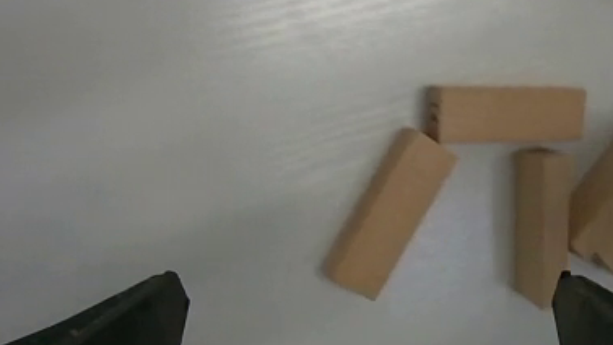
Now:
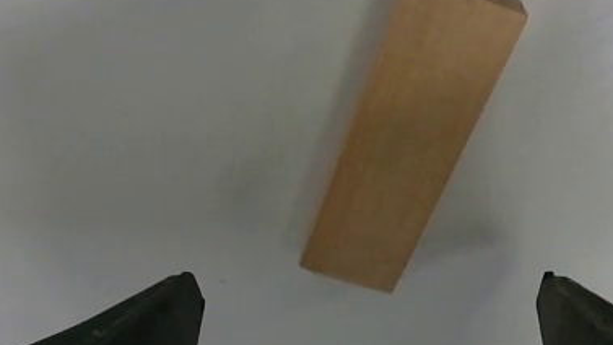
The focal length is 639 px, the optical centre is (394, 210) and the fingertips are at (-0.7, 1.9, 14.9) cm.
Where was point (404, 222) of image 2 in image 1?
[389, 255]
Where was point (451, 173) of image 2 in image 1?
[414, 232]
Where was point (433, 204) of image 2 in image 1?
[404, 248]
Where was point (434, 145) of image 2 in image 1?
[411, 213]
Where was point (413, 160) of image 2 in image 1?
[400, 220]
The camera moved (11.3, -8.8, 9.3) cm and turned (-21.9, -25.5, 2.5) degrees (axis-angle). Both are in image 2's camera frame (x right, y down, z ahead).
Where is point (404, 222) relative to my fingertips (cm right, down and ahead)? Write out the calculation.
In image 1: (389, 255)
Lens distortion: small
With the camera's turn undone = (389, 255) rotated by (21.9, 25.5, -2.5) degrees = (701, -16)
Shift in x = 701 - 404 = 297 px
Pixels from centre = 701 - 394 = 307 px
Depth = (focal length · move right - pixels from centre · move ahead) / shift = (639 · 11.3 - 307 · 9.3) / 297 = (7220.7 - 2855.1) / 297 = 4365.6 / 297 = 14.7 cm
Right of the camera = (x - centre x) · depth / focal length = (404 - 394) · 14.7 / 639 = 0.2 cm
Down from the camera = (y - centre y) · depth / focal length = (222 - 210) · 14.7 / 639 = 0.3 cm
Offset = (right, down, depth) - fingertips = (0.2, 0.3, 14.7) - (-0.7, 1.9, 14.9) = (0.9, -1.6, -0.2) cm
Between the fingers? maybe
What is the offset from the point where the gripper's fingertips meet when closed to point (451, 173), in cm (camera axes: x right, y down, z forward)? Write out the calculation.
In image 1: (414, 232)
Lens distortion: small
With the camera's turn undone = (414, 232) rotated by (21.9, 25.5, -2.5) degrees = (735, -49)
Shift in x = 735 - 451 = 284 px
Pixels from centre = 735 - 394 = 341 px
Depth = (focal length · move right - pixels from centre · move ahead) / shift = (639 · 11.3 - 341 · 9.3) / 284 = (7220.7 - 3171.3) / 284 = 4049.4 / 284 = 14.3 cm
Right of the camera = (x - centre x) · depth / focal length = (451 - 394) · 14.3 / 639 = 1.3 cm
Down from the camera = (y - centre y) · depth / focal length = (173 - 210) · 14.3 / 639 = -0.8 cm
Offset = (right, down, depth) - fingertips = (1.3, -0.8, 14.3) - (-0.7, 1.9, 14.9) = (2.0, -2.7, -0.6) cm
Between the fingers? no
